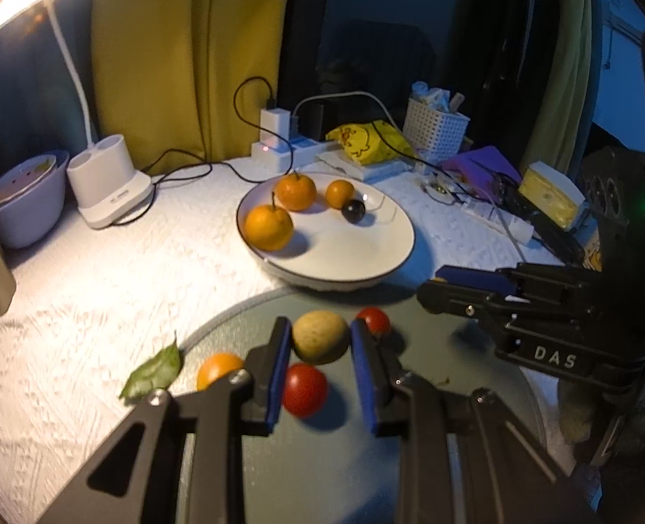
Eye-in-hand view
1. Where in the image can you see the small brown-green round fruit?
(320, 341)
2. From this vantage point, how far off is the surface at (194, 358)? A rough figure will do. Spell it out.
Seventeen centimetres.
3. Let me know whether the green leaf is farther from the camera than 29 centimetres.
Nope.
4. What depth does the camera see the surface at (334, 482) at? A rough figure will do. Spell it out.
Twelve centimetres.
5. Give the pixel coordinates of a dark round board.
(321, 482)
